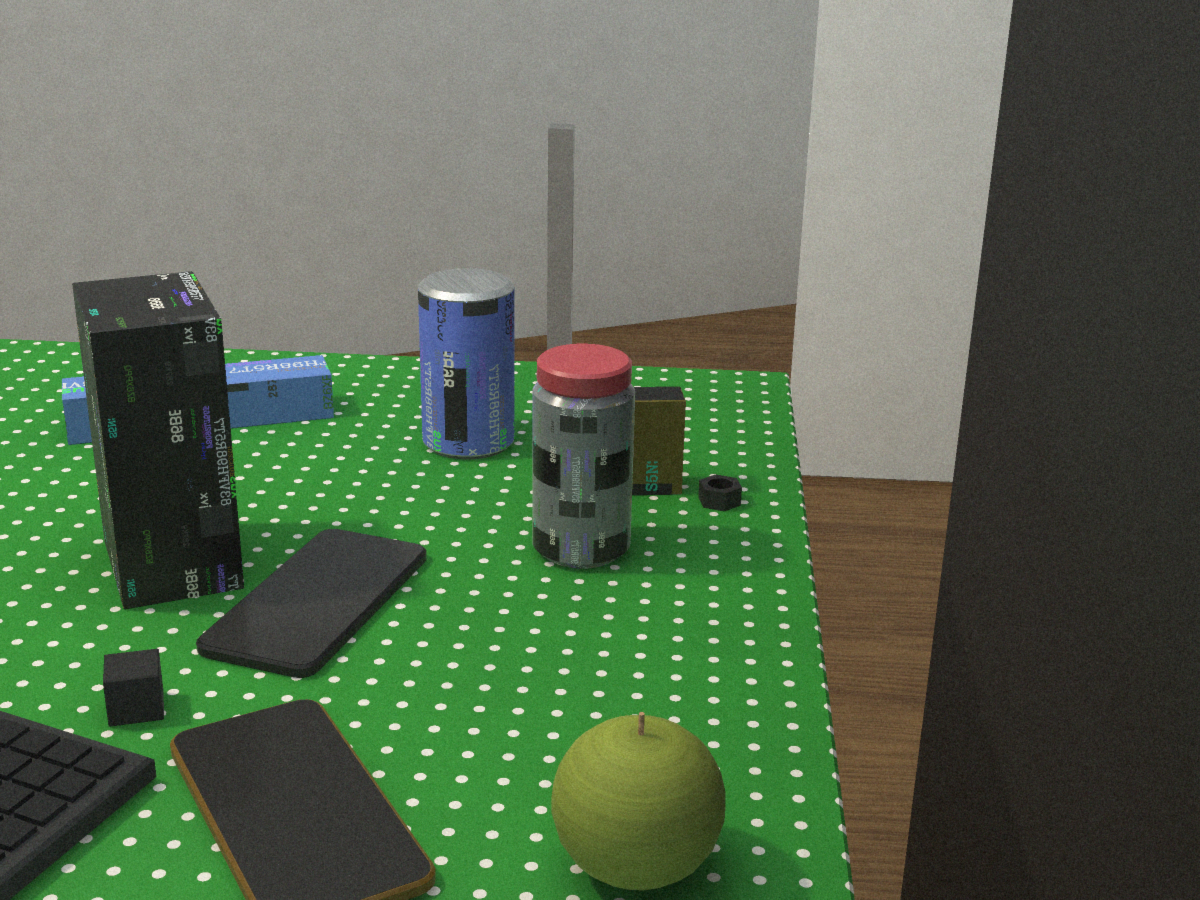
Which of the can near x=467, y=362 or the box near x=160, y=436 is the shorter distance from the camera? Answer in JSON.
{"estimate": "box"}
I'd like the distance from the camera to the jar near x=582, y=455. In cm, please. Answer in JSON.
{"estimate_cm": 88.8}
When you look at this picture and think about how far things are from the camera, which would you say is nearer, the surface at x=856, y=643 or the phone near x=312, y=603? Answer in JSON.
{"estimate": "phone near x=312, y=603"}
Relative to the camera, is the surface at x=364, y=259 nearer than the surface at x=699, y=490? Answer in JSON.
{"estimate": false}
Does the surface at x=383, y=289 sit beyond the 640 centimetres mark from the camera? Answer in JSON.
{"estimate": false}
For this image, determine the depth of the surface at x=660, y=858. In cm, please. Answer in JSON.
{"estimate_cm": 62.7}
